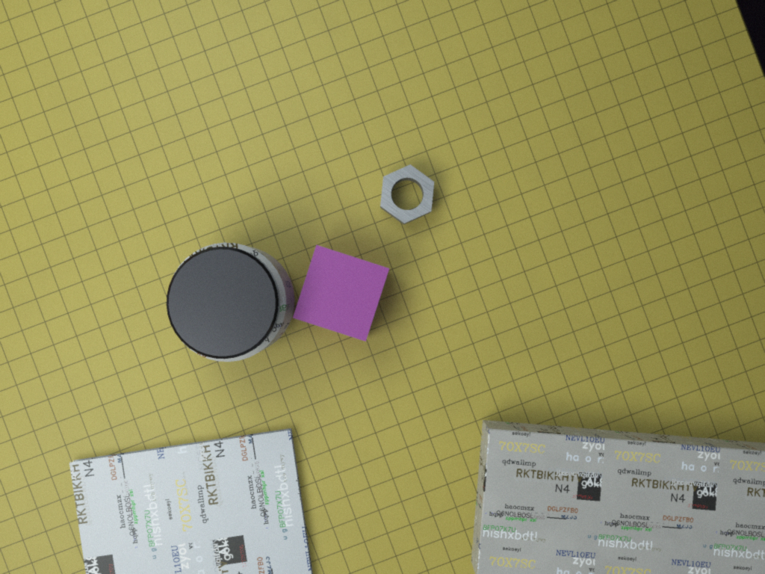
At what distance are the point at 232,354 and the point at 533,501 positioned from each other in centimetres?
24.3

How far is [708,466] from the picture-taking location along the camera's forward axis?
0.736 m

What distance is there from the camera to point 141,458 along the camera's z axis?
2.537ft

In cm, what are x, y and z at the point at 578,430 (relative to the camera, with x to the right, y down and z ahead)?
(14.9, 10.8, 76.8)

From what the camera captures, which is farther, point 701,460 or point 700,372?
point 700,372

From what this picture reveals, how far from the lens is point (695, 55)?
30.77 inches

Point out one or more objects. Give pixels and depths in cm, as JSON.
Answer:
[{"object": "nut", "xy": [417, 179], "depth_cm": 76.2}]

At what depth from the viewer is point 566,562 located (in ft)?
2.415

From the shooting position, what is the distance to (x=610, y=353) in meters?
0.783

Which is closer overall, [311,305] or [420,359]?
[311,305]

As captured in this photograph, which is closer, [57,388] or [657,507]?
[657,507]

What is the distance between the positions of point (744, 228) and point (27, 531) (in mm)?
601

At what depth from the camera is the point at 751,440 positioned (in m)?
0.783

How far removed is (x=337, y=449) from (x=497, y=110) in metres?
0.290

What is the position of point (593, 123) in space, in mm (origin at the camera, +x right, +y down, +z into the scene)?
(163, -126, 782)

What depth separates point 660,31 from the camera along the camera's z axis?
782 millimetres

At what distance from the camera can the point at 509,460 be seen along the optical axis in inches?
28.97

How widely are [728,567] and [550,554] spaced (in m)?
0.130
